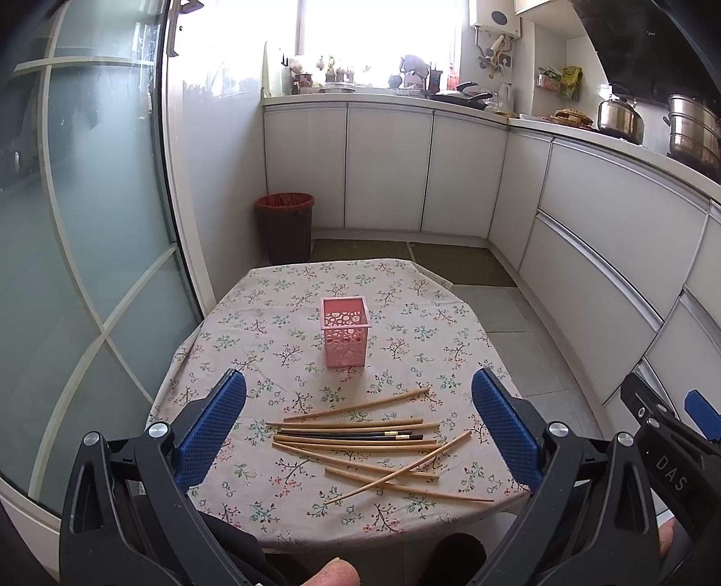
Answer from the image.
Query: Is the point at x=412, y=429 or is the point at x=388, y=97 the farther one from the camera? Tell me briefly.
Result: It's the point at x=388, y=97.
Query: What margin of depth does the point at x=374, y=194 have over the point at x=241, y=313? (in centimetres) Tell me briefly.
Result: It's 76.6 cm farther away.
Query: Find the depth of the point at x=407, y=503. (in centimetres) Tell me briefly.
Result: It's 25.1 cm away.
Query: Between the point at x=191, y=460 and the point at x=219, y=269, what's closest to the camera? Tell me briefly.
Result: The point at x=191, y=460 is closer.
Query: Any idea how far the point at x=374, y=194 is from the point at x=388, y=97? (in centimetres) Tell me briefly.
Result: About 49.0 cm, straight-line.
